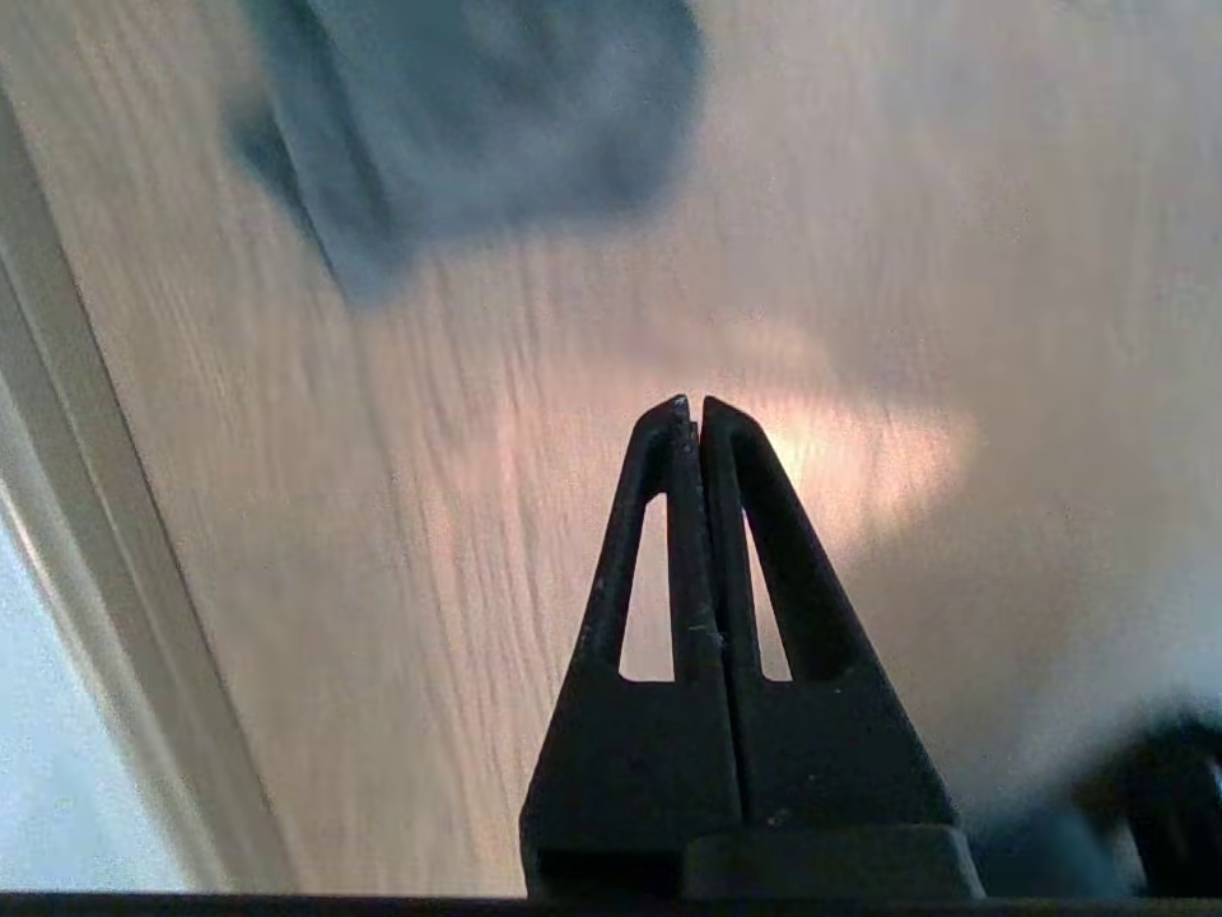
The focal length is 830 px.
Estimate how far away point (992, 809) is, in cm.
55.7
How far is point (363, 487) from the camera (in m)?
0.414
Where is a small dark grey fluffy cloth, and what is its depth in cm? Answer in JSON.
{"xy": [479, 116], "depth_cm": 31.9}
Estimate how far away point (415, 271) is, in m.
0.354
